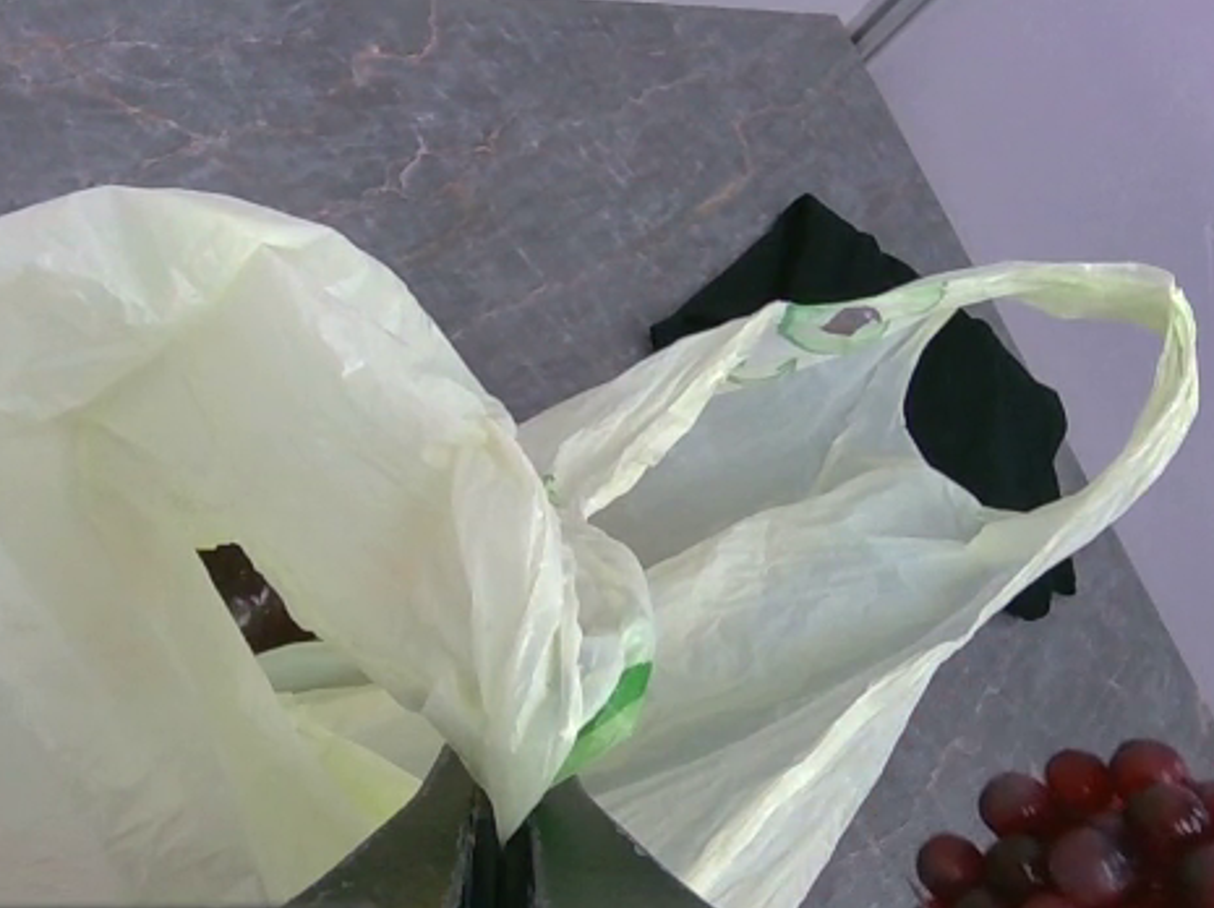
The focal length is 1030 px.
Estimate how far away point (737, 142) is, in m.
0.716
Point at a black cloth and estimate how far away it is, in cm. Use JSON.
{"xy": [985, 423], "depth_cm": 71.0}
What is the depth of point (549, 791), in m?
0.111
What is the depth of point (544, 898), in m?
0.082
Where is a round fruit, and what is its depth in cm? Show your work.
Location: (951, 862)
Endpoints: (926, 889), (972, 842)
Size in pixels = √((972 − 926)² + (889 − 842)²) = 66 px
Real size ≈ 1.9 cm
Distance = focal length × real size ÷ size in pixels = 1030 × 1.9 ÷ 66 = 29.7 cm
